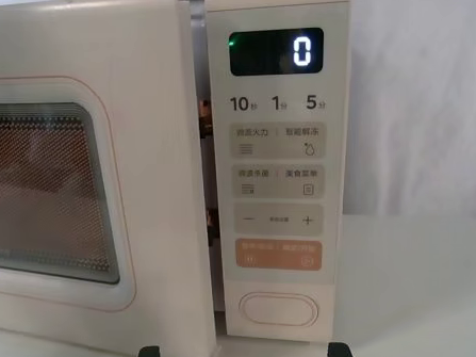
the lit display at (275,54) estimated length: 0.05 metres.
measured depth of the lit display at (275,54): 0.23 metres.
